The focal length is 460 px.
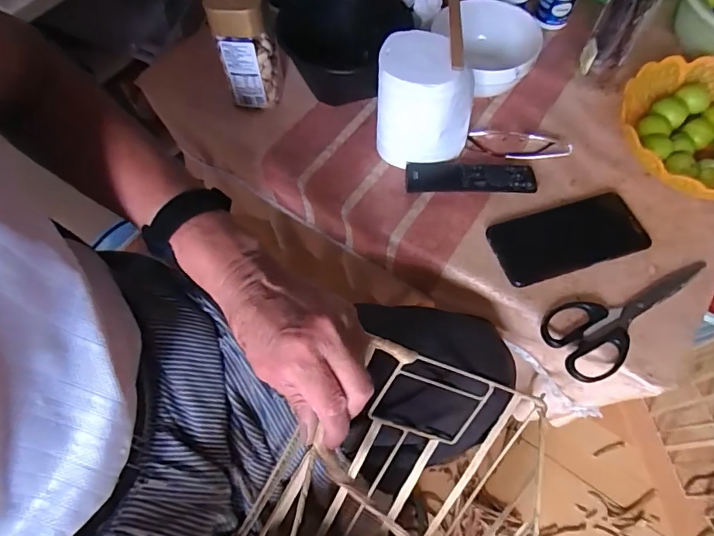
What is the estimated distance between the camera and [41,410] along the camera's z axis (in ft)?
0.889

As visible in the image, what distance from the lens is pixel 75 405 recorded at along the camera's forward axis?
0.286 m

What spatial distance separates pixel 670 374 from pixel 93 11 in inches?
36.75

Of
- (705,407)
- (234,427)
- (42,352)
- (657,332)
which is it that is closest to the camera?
(42,352)

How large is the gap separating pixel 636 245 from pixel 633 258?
0.016 metres

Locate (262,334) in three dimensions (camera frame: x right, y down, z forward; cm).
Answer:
(-6.7, 4.6, 32.1)

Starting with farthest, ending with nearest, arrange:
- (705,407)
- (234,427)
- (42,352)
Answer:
(705,407)
(234,427)
(42,352)

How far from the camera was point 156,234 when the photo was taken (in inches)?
14.19

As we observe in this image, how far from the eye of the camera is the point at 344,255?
24.16 inches

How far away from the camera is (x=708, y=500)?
0.766 m

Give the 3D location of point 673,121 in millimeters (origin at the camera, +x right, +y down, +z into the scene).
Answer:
(374, -173, 545)

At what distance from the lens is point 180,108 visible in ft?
2.043

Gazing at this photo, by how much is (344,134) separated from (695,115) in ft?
1.388

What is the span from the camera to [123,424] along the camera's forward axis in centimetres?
30.7

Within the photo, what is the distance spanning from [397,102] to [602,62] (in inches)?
12.82

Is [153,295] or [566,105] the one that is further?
[566,105]

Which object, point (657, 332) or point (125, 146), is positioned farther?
point (657, 332)

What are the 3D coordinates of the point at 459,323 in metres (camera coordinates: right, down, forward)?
(0.101, 0.054, 0.455)

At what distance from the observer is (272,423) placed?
0.424 metres

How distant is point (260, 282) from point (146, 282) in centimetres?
14.6

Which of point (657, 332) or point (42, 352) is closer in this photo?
point (42, 352)

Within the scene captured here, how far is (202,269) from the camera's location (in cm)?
35.4

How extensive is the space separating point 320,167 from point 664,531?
795mm
